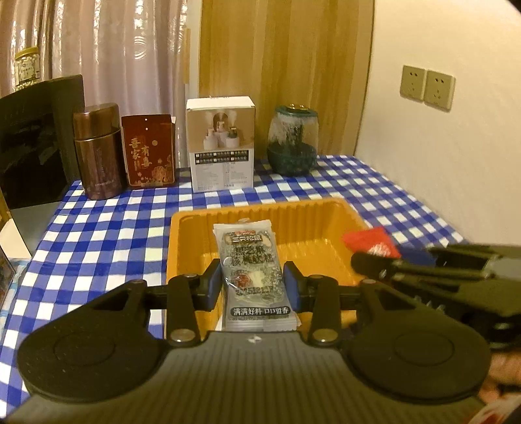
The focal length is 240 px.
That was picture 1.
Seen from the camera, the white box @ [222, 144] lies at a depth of 47 cm.
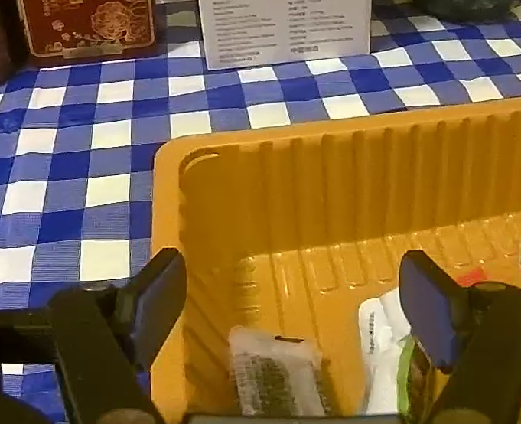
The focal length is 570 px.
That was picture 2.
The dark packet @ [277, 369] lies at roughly 22 cm from the camera.
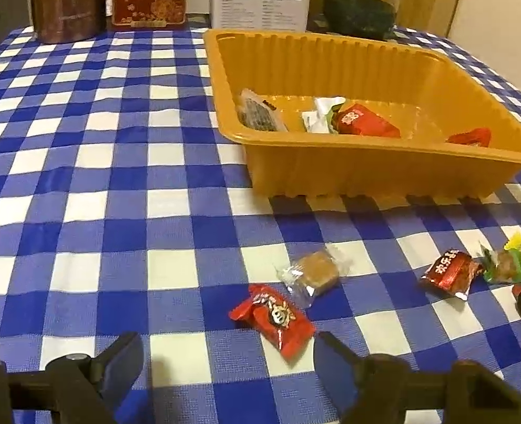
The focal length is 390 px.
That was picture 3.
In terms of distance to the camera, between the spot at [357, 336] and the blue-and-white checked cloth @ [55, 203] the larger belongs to the blue-and-white checked cloth @ [55, 203].
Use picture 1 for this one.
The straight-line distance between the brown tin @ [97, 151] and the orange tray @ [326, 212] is 45 cm.
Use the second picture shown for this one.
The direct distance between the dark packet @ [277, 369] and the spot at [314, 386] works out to 2 cm.
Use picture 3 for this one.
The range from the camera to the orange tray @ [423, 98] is 41 cm.
